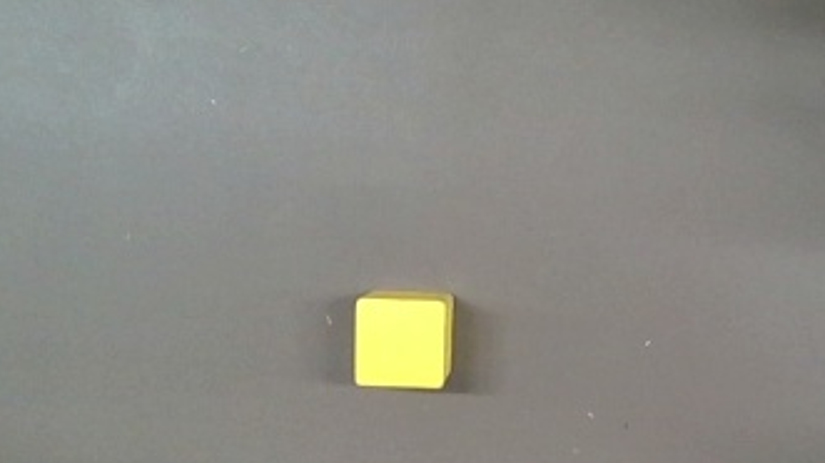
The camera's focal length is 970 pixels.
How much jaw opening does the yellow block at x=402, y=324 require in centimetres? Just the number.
5.4

